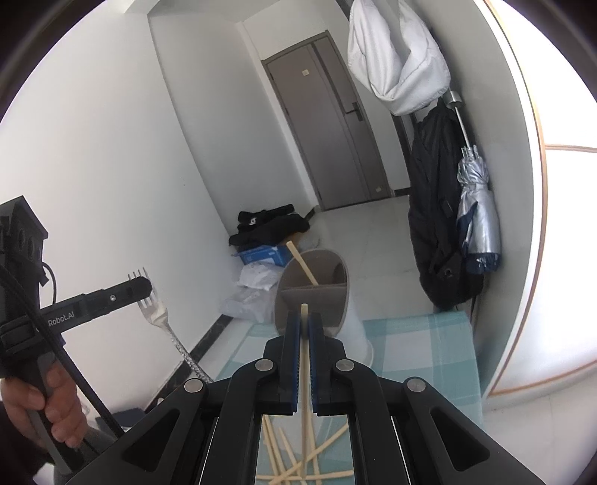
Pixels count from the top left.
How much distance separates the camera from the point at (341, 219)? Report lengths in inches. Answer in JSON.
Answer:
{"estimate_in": 86.4}
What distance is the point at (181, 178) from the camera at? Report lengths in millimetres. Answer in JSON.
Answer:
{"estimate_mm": 1112}
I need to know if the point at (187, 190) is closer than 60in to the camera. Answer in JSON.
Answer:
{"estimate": true}
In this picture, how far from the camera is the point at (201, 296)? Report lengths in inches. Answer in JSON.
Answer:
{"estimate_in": 46.3}
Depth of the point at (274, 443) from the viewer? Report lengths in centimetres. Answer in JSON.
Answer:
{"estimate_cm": 23.3}
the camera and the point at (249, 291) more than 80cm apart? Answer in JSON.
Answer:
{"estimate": true}
